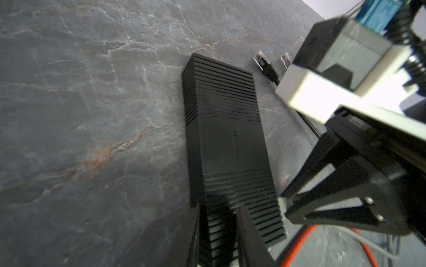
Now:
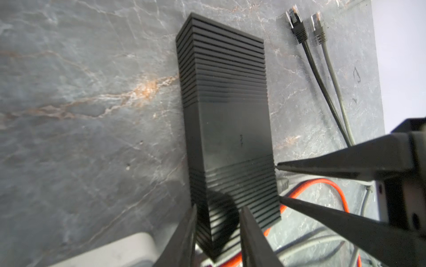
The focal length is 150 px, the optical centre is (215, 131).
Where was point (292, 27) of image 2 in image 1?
[262, 69]
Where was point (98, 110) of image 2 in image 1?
[32, 194]
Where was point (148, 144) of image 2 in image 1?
[95, 223]
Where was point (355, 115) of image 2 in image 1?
hidden
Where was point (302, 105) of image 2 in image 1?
[286, 140]
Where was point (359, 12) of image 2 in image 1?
hidden
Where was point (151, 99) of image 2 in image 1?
[104, 168]
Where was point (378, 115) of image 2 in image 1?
hidden
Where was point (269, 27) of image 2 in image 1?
hidden
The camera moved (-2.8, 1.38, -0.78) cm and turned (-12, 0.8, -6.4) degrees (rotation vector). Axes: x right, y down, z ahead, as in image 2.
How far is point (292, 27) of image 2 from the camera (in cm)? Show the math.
Match in image 1: (262, 69)
Lens distortion: small, but non-square pixels can throw off triangulation
Estimated depth ≈ 19.8 cm
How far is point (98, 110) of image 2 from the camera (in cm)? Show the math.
Match in image 1: (32, 194)
Lens distortion: small
With the camera's turn undone = (32, 194) rotated by (12, -0.8, 6.4) degrees = (32, 141)
Parallax in x = 32 − 98 = -66 px
Pixels from centre = 32 − 215 = -183 px
Depth = (focal length × move right − pixels from centre × move ahead) ÷ parallax = (150 × (-2.8) − (-183) × (-0.78)) ÷ (-66) = (-420 − 142.74) ÷ (-66) = -562.74 ÷ (-66) = 8.5 cm
